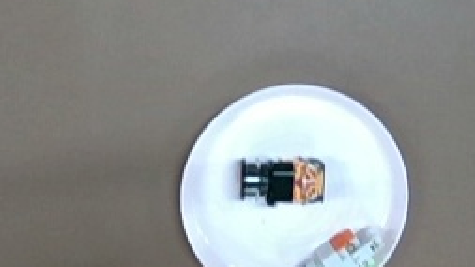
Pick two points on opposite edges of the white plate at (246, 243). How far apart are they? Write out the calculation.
Real size: about 18.6 cm
Edge pixels: (181, 197), (408, 197)
Apparent size = 408 - 181 = 227 px
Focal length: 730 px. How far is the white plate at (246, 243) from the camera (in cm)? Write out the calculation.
Depth = focal length * real size / apparent size = 730 * 18.6 / 227 = 59.8 cm
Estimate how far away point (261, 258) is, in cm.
61.3
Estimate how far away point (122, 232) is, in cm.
61.6
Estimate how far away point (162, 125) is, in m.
0.602
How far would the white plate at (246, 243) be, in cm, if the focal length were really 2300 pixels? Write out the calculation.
Depth = focal length * real size / apparent size = 2300 * 18.6 / 227 = 188.5 cm
